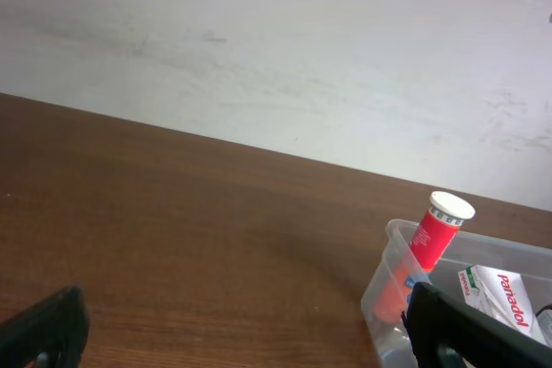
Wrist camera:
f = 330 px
Question: how far do I still have to push forward to be even with the white cap
(Unit: cm)
Answer: About 16 centimeters.

Question: Which is more near to the fingers, the white carton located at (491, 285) or the container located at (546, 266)?
Answer: The white carton.

Question: how far sideways is the white cap from the tool tip
(Unit: cm)
Answer: Right by 16 centimeters.

